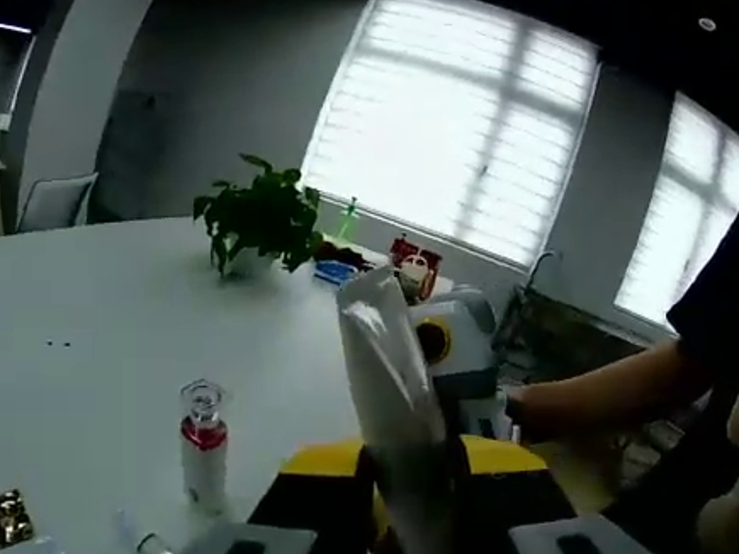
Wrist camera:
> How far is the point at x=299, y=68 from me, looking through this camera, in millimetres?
Estimated at 2366 mm.
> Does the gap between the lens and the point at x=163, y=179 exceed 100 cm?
Yes
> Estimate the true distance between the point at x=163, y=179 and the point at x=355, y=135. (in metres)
Around 1.769 m.
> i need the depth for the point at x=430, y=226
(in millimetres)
Close to 2439 mm.
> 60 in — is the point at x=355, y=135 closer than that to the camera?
No
